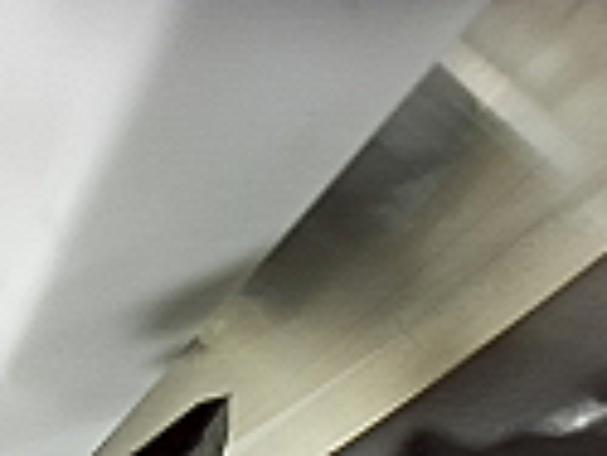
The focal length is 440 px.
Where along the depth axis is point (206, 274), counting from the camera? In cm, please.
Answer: ~8.9 cm
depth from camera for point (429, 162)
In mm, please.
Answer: ~163 mm
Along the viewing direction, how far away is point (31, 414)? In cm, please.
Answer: ~11.2 cm
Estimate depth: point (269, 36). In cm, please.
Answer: ~4.7 cm
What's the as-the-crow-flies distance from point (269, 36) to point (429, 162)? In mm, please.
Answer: ~127 mm
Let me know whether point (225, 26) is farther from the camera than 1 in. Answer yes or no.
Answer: Yes
